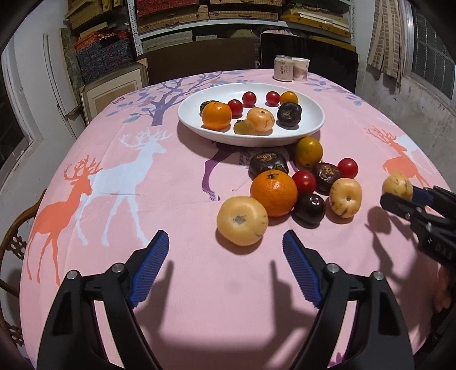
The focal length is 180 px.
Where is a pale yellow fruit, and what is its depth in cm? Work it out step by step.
Location: (242, 221)
Edges: (220, 207), (264, 232)
Apparent size = √((264 − 220)² + (232 − 207)²) = 51 px
Actual size ≈ 4.1 cm
Depth = focal length × actual size / apparent size = 180 × 4.1 / 51 = 14.5 cm
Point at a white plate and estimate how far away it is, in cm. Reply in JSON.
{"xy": [312, 118], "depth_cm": 26.2}
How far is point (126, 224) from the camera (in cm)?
16.8
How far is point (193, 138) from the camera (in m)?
0.27
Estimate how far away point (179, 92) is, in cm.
44.6
